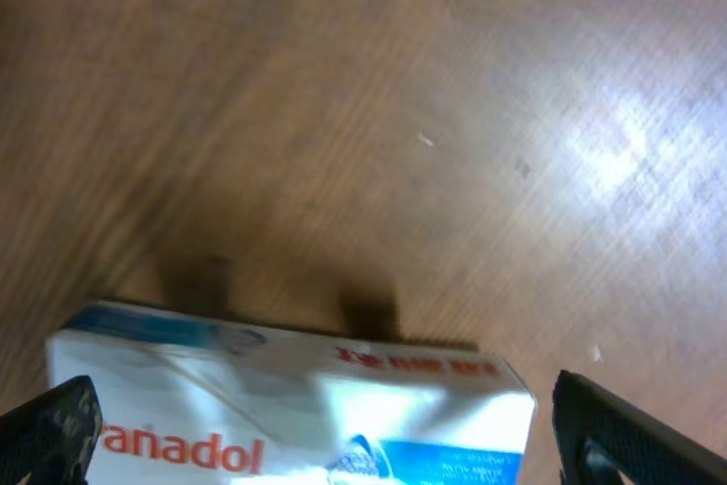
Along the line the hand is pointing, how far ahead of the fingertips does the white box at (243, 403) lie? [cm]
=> 0.8cm
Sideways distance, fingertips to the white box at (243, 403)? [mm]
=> left 16mm
